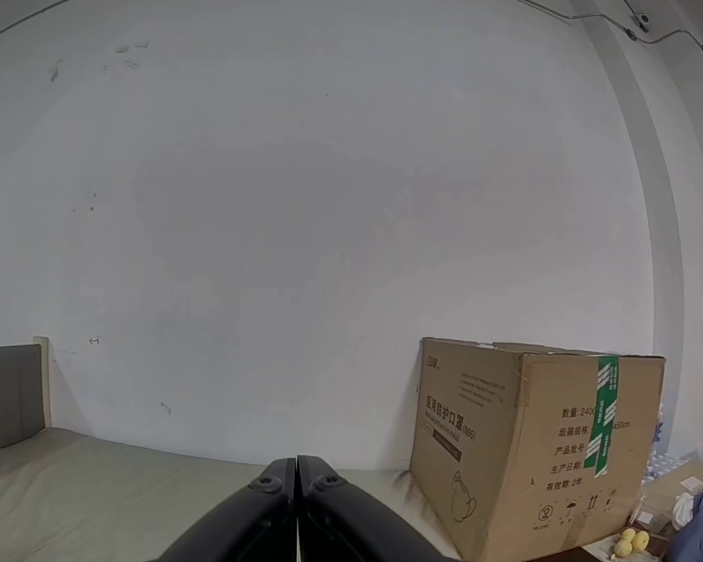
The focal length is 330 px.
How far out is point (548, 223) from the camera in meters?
1.286

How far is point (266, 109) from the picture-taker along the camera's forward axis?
121.5 cm

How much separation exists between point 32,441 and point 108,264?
0.771 m

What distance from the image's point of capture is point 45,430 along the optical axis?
0.855 metres

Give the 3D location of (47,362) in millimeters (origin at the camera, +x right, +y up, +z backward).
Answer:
(-1257, -313, -956)

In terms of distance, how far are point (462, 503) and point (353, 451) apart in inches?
20.19

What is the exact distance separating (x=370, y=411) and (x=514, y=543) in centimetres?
67.8

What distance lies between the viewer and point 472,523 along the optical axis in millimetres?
597

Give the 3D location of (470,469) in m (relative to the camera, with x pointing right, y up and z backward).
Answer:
(0.298, -0.435, -0.680)

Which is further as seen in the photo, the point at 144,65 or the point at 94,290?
the point at 144,65

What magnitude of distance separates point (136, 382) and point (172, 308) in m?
0.328

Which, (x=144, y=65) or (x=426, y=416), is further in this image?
(x=144, y=65)

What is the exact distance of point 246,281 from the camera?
1.124 m

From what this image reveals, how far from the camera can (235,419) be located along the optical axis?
1055mm

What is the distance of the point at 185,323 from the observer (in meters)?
1.079

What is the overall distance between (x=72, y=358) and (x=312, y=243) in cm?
108.7

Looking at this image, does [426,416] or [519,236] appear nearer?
[426,416]

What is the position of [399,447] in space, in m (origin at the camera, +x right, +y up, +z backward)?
(0.192, -0.602, -1.117)

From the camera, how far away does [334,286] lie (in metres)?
1.159

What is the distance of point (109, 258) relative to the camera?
106.7cm

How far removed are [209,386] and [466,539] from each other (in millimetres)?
946
